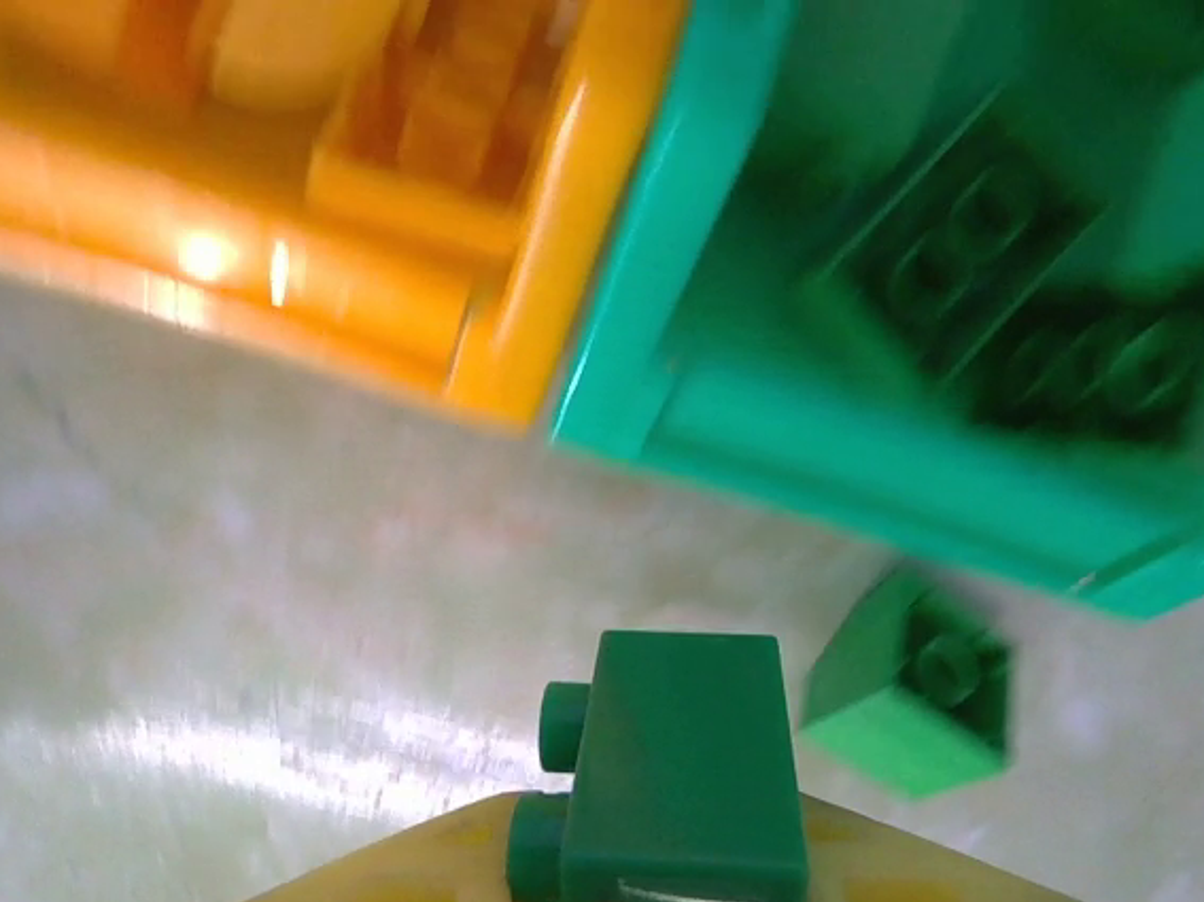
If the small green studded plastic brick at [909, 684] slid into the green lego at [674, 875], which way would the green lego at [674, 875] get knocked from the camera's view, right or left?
left
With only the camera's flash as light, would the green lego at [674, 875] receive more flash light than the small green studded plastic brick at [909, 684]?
yes
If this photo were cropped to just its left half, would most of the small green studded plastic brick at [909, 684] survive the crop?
no
